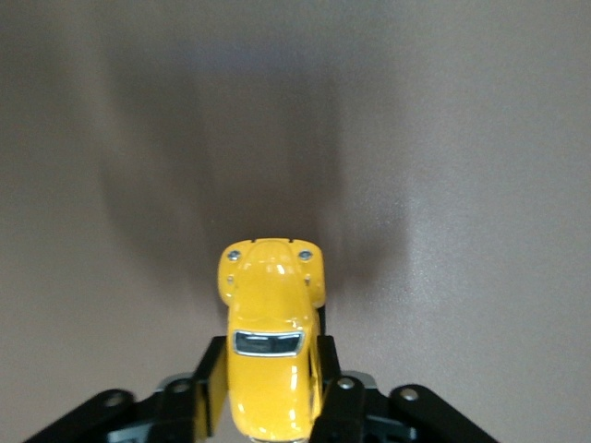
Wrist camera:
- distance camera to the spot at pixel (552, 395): 170 millimeters.
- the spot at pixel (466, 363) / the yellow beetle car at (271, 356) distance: 101 millimeters.
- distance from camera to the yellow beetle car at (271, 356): 133 millimeters.
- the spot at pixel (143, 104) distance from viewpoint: 163 millimeters.
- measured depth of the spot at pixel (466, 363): 171 millimeters.
